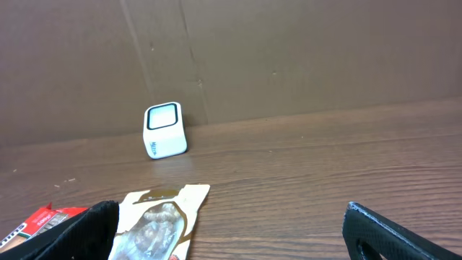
Is the snack pack near (157, 213) leftwards compared to the claw? (Y/N)

Y

Looking down the gripper's axis, how far ahead of the tips is the snack pack near (157, 213)? Reply in plain English.

Around 18.3cm to go.

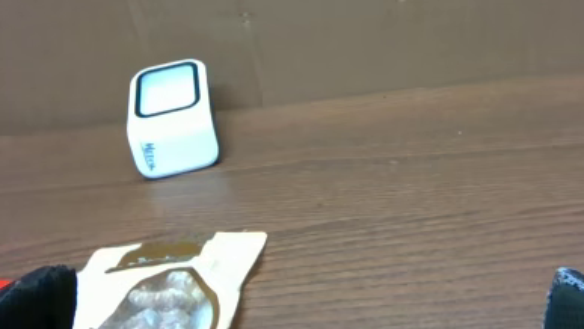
Is the snack pack near (157, 292) leftwards compared to the claw? (Y/N)

Y

Looking down the gripper's axis, how far ahead of the tips is the snack pack near (157, 292)? Reply in plain English.

Around 18.3cm to go.

